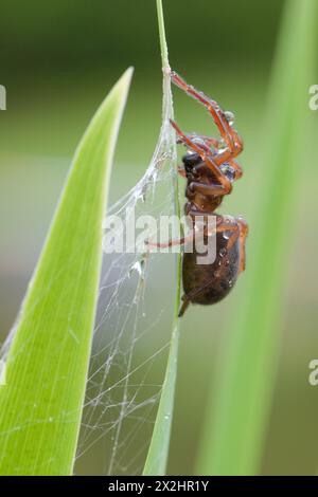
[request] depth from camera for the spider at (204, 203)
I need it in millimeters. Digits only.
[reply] 64
